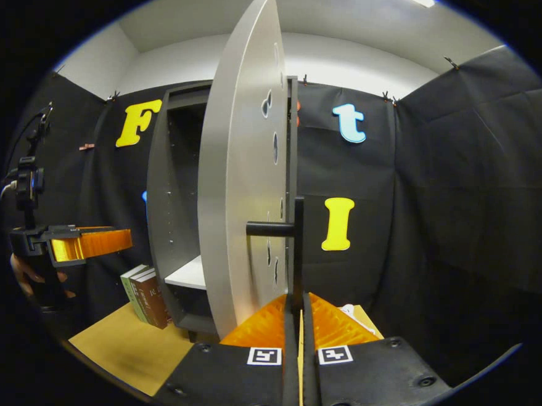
Of pixel (412, 245) and pixel (187, 304), which has the smaller depth?
A. pixel (412, 245)
B. pixel (187, 304)
Answer:
B
Which has more distance from the camera: pixel (161, 186) or pixel (336, 233)?
A. pixel (161, 186)
B. pixel (336, 233)
Answer:
B
Can you tell me whether pixel (189, 241) or pixel (167, 85) is closer to the camera?
A. pixel (189, 241)
B. pixel (167, 85)
Answer:
A
For this image, determine the depth of pixel (386, 108).
A. 101.1cm
B. 25.1cm
C. 202.9cm
D. 50.4cm
Answer:
A
